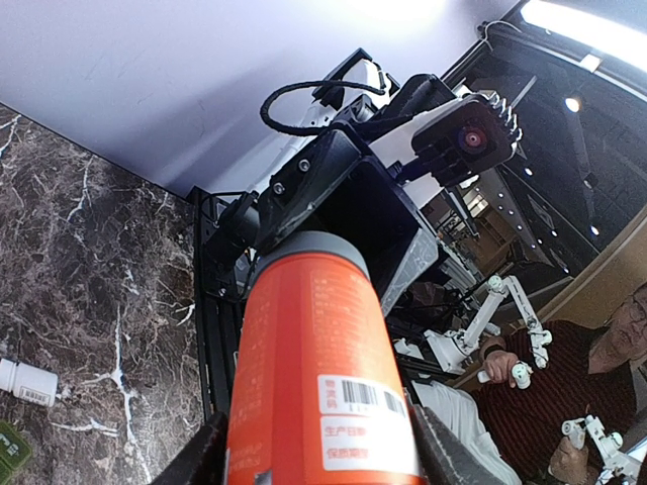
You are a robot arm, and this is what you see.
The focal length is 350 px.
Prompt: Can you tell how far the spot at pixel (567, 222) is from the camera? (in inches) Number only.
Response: 163.7

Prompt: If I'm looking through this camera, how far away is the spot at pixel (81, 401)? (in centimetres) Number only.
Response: 27.0

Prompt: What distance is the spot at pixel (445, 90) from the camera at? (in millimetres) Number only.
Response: 228

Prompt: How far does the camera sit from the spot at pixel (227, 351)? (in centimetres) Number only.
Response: 47.7

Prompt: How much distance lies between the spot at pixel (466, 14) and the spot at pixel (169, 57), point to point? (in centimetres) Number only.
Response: 63.9

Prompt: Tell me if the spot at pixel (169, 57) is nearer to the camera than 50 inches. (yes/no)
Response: Yes

